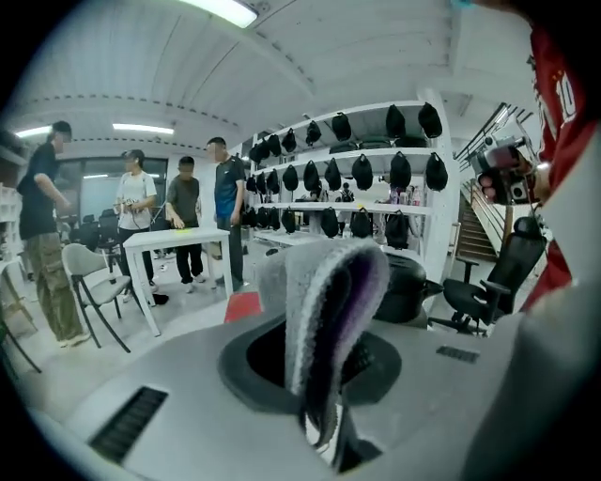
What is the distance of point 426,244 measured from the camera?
108.2 cm

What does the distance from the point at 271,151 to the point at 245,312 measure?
165.1 centimetres

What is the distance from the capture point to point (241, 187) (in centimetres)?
143.1

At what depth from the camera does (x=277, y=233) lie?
1.720 meters

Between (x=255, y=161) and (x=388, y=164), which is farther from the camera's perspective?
(x=255, y=161)

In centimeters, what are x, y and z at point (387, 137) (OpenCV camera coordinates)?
(75.9, -90.9, 100.8)

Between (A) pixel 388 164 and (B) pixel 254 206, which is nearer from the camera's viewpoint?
(A) pixel 388 164

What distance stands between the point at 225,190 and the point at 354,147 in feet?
4.597

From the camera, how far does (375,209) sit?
0.988m

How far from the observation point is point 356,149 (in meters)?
1.193

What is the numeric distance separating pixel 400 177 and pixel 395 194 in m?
0.549

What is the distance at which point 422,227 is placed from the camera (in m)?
1.247

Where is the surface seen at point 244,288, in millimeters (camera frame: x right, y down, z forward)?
(-733, 636, 1639)

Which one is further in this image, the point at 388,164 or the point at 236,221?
the point at 236,221

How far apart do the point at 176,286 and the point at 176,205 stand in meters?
1.058

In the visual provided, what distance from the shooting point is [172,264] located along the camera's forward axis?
2047mm

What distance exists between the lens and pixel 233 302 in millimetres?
312

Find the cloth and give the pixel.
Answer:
[331, 309]
